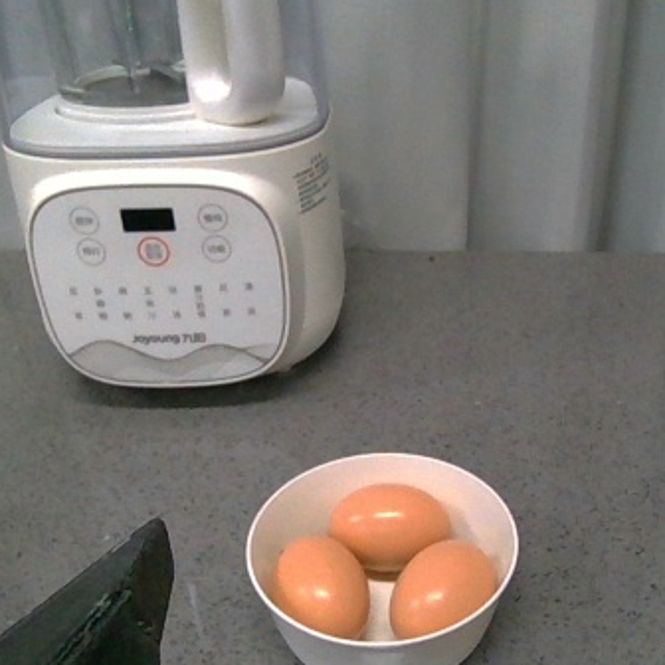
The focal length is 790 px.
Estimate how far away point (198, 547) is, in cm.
41.1
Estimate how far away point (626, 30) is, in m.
0.663
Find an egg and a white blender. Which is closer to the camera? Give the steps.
Egg: at (384, 521), depth ≈ 37.0 cm
White blender: at (165, 111), depth ≈ 47.0 cm
Depths: 37.0 < 47.0
Closer: egg
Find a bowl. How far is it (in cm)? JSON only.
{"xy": [377, 662], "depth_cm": 31.5}
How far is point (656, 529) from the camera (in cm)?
41.9
